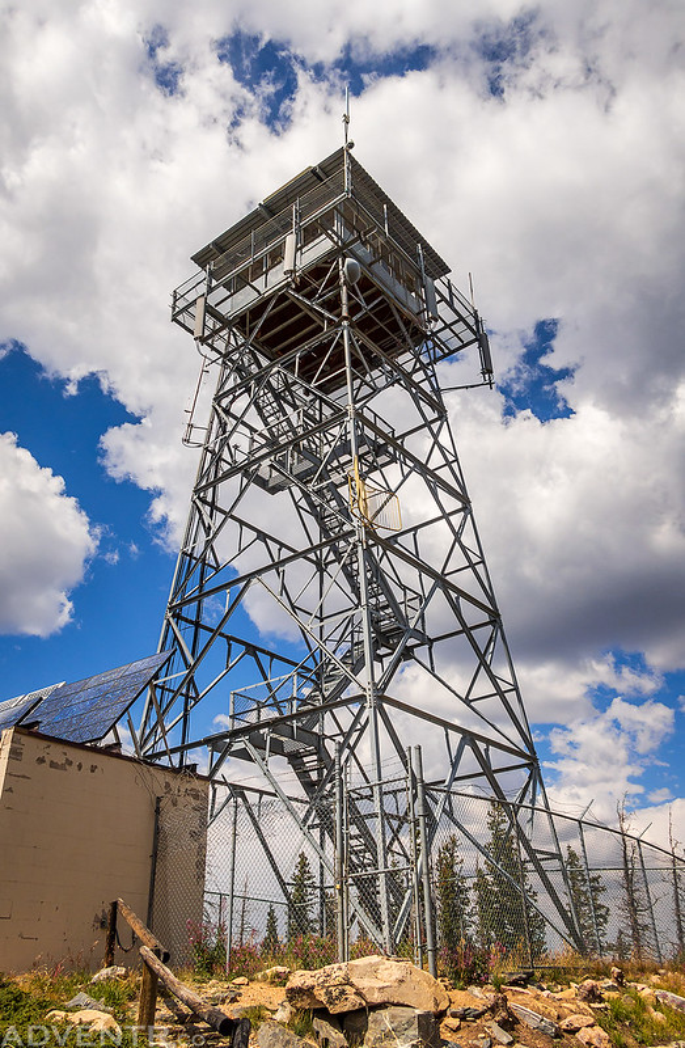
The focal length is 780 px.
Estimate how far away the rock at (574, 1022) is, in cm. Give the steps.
Opposite edges: (559, 1028), (592, 1016)
Physical size ~ 39.2 cm
Size in pixels = sqrt((592 - 559)**2 + (1028 - 1016)**2) = 35 px
Distance = focal length * physical size / size in pixels = 780 * 39.2 / 35 = 873.6 cm
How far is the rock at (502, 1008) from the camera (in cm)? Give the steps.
Opposite edges: (494, 992), (507, 1029)
Physical size ~ 43.8 cm
Size in pixels = sqrt((507 - 494)**2 + (1029 - 992)**2) = 39 px
Distance = focal length * physical size / size in pixels = 780 * 43.8 / 39 = 876.0 cm
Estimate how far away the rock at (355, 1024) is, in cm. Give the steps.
Opposite edges: (355, 1011), (354, 1044)
Physical size ~ 33.4 cm
Size in pixels = sqrt((355 - 354)**2 + (1044 - 1011)**2) = 33 px
Distance = focal length * physical size / size in pixels = 780 * 33.4 / 33 = 789.5 cm
